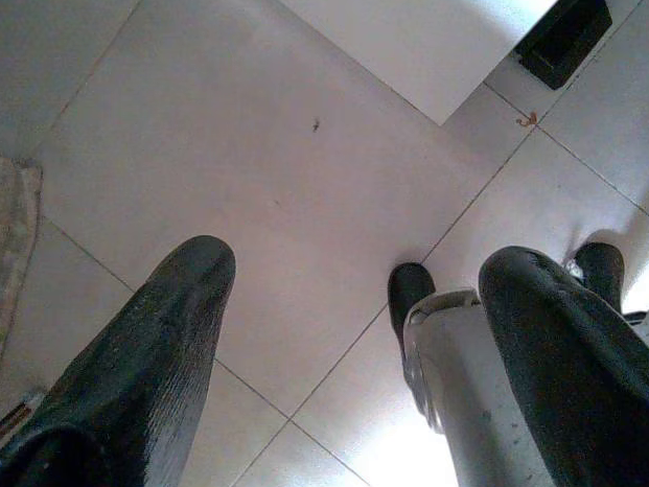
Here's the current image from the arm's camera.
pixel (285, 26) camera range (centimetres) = 60.6
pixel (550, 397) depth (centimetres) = 7.3
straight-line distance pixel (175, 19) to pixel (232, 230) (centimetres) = 32.4
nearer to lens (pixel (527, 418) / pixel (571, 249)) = pixel (527, 418)
